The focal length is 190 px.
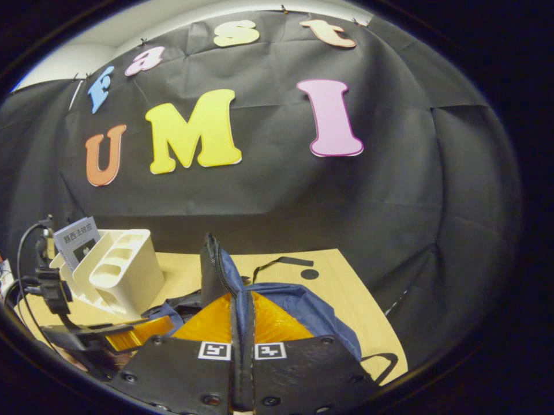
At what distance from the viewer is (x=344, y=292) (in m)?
0.448

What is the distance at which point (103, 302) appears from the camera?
0.284 meters

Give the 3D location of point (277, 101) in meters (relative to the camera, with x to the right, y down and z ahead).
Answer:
(0.022, -0.384, 0.518)

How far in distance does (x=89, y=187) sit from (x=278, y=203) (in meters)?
0.919

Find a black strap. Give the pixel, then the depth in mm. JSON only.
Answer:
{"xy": [298, 262], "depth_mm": 610}

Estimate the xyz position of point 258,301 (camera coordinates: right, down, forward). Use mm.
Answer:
(-11, 76, 119)

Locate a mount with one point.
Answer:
(41,276)

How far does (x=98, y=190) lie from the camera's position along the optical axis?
588mm

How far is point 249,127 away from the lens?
53.8cm

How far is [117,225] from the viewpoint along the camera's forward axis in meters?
0.612

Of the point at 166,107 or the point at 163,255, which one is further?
the point at 163,255

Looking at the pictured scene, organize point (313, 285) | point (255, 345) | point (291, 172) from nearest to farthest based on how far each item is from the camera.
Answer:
point (255, 345) < point (313, 285) < point (291, 172)

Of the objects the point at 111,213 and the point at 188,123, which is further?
the point at 111,213

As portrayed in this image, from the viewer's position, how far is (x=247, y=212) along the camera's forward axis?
0.591 m

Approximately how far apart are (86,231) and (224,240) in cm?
48.7

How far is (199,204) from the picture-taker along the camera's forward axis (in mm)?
590

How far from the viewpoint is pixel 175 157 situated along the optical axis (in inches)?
22.39

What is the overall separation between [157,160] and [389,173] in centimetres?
80.0

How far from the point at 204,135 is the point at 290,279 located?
0.577 meters
